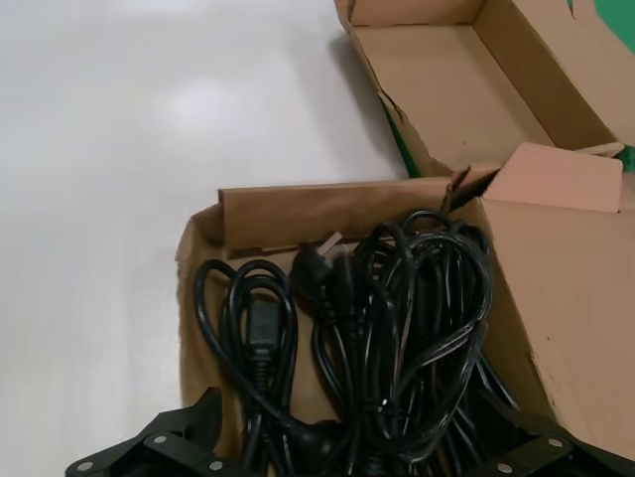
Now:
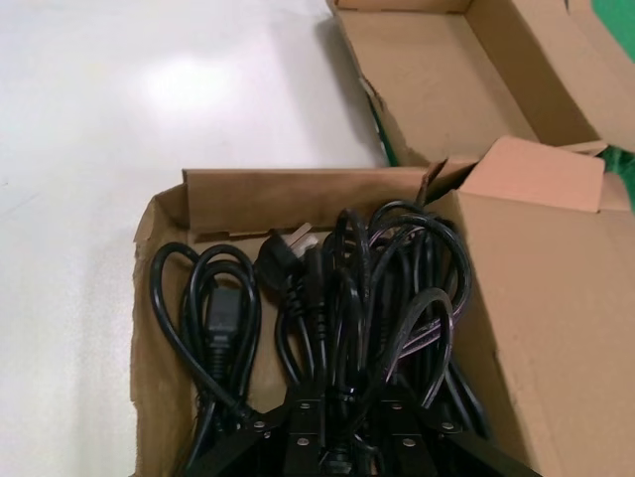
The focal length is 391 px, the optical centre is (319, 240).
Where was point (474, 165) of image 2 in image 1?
[496, 172]
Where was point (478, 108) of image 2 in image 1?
[492, 115]
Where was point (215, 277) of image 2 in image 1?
[251, 292]
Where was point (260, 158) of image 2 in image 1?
[285, 174]
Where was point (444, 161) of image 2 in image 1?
[467, 170]
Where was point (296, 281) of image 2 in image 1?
[329, 292]
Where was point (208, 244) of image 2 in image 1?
[243, 260]
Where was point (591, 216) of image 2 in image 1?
[612, 216]
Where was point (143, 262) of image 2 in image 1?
[184, 281]
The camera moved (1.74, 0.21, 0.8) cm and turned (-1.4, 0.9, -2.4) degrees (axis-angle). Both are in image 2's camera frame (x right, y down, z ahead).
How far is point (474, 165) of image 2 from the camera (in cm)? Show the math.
Match in image 1: (496, 172)
Lens distortion: small
Without the rotation = (496, 172) rotated by (1.4, -0.9, 2.4) degrees = (492, 170)
Disparity in x = 492 − 474 = 18 px
Pixels from centre = 492 − 319 = 173 px
Depth = (focal length × move right − pixels from centre × move ahead) / disparity = (391 × 1.74 − 173 × 0.8) / 18 = (680.34 − 138.4) / 18 = 541.94 / 18 = 30.1 cm
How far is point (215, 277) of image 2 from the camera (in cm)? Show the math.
Match in image 1: (251, 292)
Lens distortion: small
Without the rotation = (251, 292) rotated by (1.4, -0.9, 2.4) degrees = (243, 279)
Disparity in x = 243 − 215 = 28 px
Pixels from centre = 243 − 319 = -76 px
Depth = (focal length × move right − pixels from centre × move ahead) / disparity = (391 × 1.74 − (-76) × 0.8) / 28 = (680.34 − (-60.8)) / 28 = 741.14 / 28 = 26.5 cm
